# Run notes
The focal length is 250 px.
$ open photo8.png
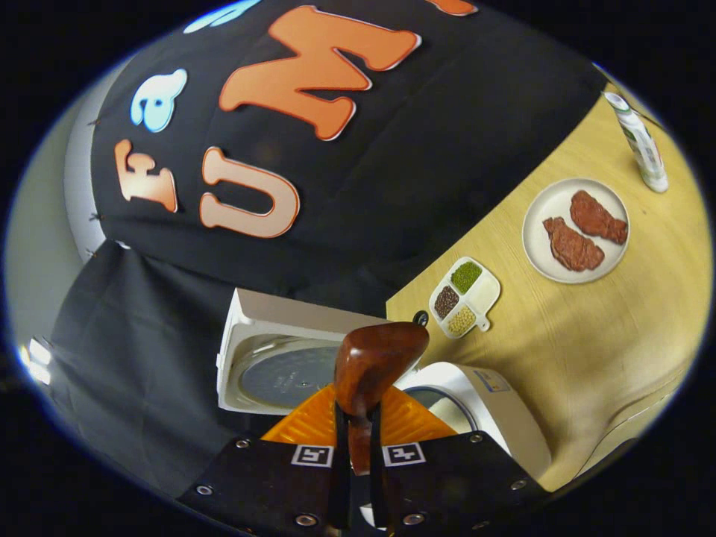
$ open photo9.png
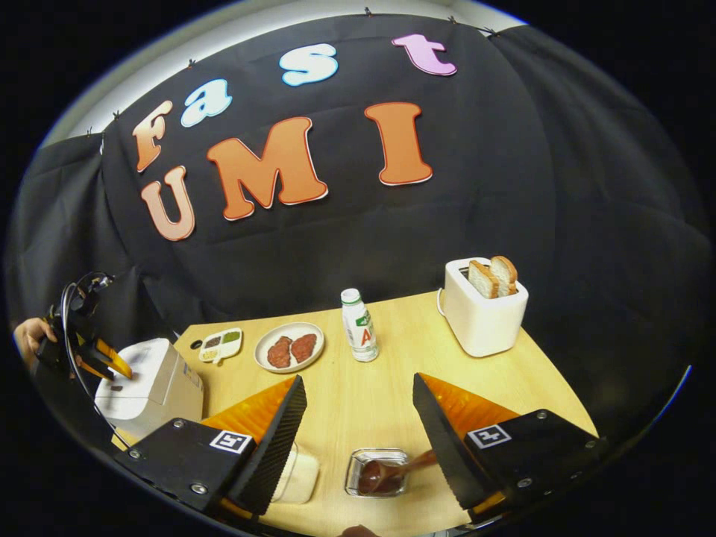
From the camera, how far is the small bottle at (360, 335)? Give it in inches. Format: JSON {"result_in": 19}
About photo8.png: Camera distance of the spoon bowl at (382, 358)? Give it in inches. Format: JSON {"result_in": 3}
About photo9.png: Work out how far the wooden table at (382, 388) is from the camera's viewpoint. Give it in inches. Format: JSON {"result_in": 17}
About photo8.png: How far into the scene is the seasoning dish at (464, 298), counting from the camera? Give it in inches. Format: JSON {"result_in": 19}
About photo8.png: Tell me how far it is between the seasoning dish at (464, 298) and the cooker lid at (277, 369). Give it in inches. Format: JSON {"result_in": 16}
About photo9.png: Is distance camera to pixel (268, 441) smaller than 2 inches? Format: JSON {"result": false}
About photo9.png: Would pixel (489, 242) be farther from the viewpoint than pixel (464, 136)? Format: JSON {"result": true}
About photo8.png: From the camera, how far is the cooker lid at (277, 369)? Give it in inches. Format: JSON {"result_in": 9}
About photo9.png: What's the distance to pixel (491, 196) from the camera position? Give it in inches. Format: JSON {"result_in": 26}
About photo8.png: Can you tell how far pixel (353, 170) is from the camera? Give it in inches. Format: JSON {"result_in": 21}
